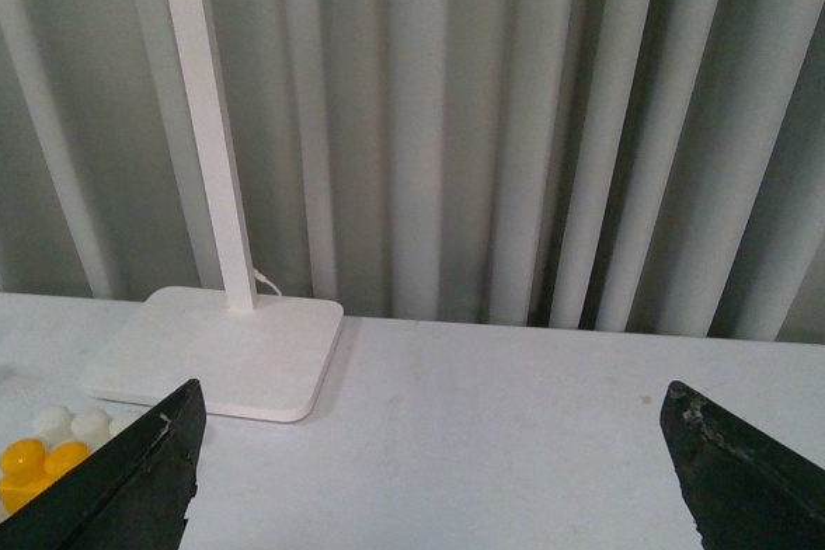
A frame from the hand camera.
With depth held fixed, what translation aligns the gripper with the yellow block at column 38, row 466? No need to be exact.
26 centimetres left / 26 centimetres down

What's the approach distance from the fingertips to the yellow block at column 38, row 466? No need to be exact.
20 centimetres

